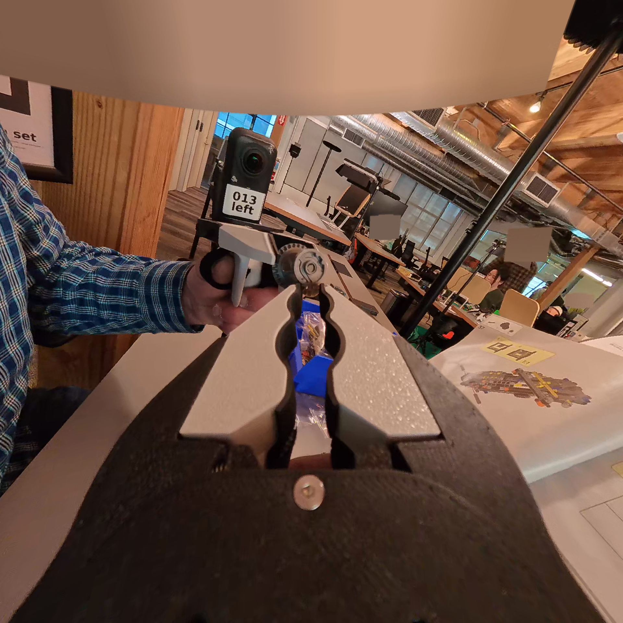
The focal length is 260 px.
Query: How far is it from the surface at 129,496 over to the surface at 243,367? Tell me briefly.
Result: Roughly 3.8 cm in a straight line.
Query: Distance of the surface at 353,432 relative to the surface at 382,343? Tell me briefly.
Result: They're about 3.4 cm apart.
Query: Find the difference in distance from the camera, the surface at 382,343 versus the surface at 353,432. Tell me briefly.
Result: About 2.2 cm.
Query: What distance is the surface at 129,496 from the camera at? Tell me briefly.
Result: Approximately 5.2 cm.
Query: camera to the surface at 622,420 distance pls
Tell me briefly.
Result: The depth is 24.1 cm.
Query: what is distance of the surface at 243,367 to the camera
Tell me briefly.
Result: I'd say 8.2 cm.
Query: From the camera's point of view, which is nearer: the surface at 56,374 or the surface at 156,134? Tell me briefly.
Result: The surface at 156,134 is closer.
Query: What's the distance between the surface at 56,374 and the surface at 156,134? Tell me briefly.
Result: Roughly 68.9 cm in a straight line.
